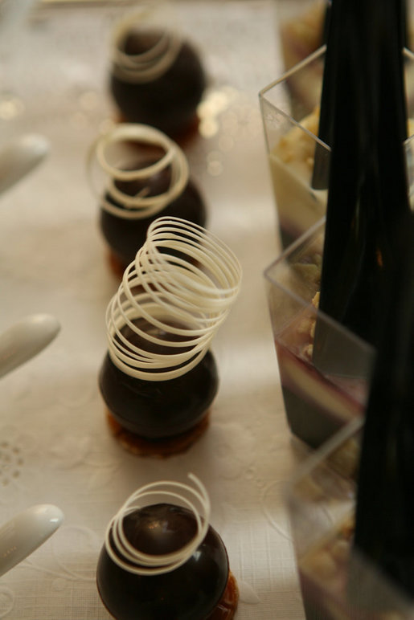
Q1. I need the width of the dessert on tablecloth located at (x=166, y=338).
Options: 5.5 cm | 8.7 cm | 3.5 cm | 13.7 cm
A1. 3.5 cm

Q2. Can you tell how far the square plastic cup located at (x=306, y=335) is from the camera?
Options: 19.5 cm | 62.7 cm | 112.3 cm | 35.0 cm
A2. 35.0 cm

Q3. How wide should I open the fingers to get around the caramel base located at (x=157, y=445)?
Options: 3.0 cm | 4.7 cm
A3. 3.0 cm

